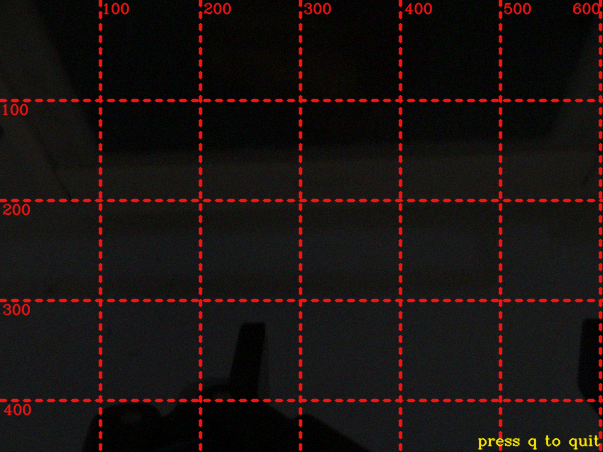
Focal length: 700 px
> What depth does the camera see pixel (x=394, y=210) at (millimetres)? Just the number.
541
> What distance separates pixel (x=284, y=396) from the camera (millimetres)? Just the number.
455
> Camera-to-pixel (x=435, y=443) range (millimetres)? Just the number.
433
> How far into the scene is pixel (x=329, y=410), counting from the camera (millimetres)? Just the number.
448
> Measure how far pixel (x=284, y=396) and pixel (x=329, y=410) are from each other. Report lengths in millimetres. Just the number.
31
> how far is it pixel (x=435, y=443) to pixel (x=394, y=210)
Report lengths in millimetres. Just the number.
181
